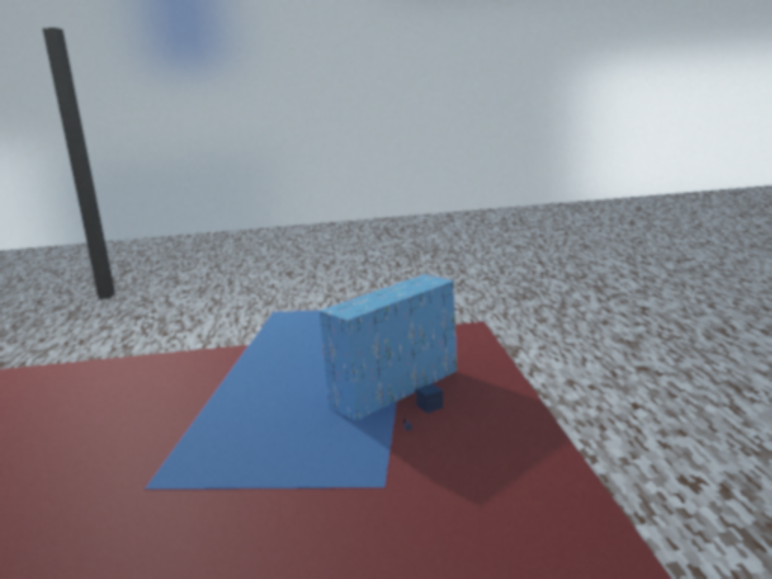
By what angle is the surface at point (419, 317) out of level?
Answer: 90 degrees.
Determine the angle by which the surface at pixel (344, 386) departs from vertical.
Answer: 0 degrees.
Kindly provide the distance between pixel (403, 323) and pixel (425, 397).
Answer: 9.8 cm.
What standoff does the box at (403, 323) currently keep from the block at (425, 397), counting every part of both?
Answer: 2.8 cm.
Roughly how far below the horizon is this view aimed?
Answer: 18 degrees.
